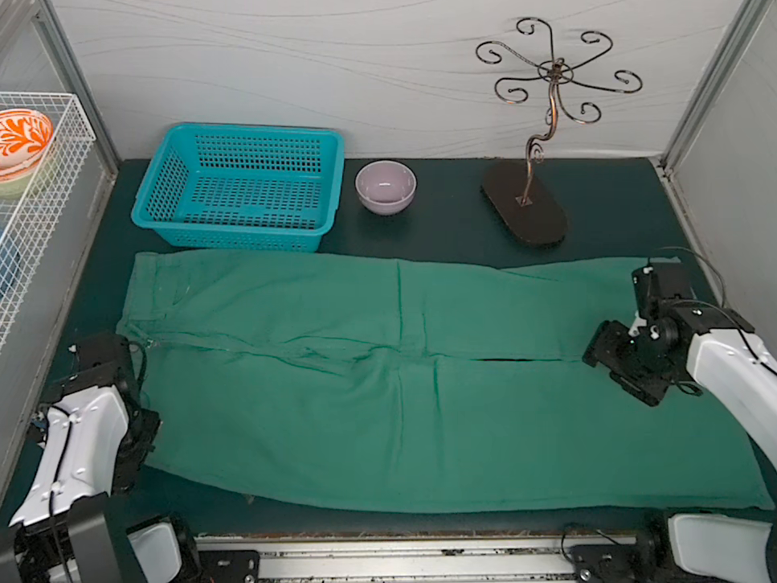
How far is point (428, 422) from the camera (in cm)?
88.1
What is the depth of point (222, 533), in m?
0.791
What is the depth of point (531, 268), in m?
1.041
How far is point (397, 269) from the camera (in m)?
1.046
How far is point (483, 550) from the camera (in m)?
0.784
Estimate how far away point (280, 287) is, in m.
1.022
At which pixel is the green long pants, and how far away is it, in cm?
(304, 381), 91.7 cm
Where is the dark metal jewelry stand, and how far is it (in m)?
(512, 187), 1.152 m
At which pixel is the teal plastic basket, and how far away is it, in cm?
(206, 186), 119.1 cm
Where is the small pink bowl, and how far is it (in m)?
(381, 186), 1.145 m
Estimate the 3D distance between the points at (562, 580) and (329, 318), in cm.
49.3
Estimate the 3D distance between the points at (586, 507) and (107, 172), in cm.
106.9
